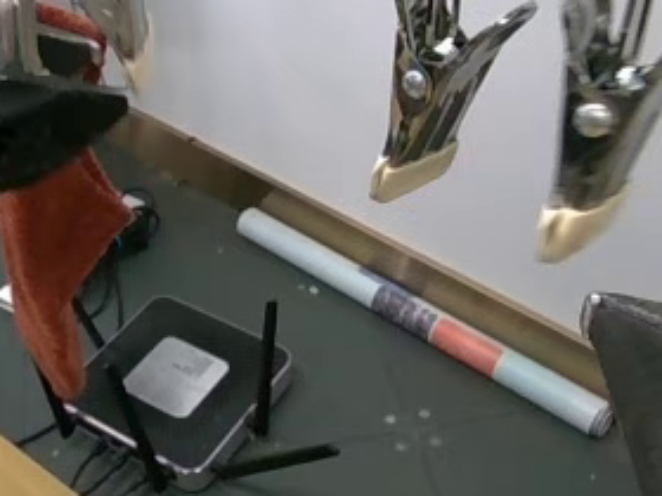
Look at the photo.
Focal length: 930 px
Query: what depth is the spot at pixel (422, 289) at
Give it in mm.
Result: 1329
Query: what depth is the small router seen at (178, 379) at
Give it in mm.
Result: 1126
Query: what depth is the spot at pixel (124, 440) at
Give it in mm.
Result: 1071
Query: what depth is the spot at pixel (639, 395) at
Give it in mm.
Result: 102
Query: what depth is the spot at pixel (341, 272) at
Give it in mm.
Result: 1345
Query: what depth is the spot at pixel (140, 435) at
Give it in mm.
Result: 1010
